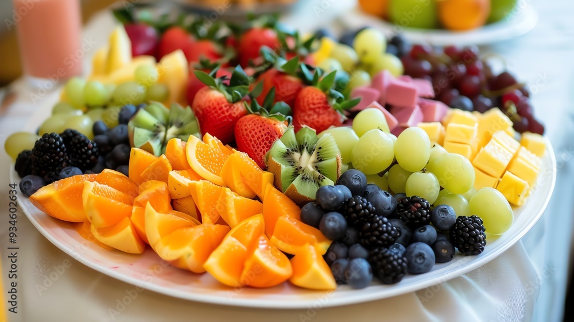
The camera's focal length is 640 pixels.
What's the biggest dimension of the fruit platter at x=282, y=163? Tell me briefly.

Looks like 36.4 centimetres.

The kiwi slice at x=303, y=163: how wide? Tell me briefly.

4.7 centimetres

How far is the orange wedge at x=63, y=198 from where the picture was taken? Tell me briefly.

Approximately 39.9 centimetres.

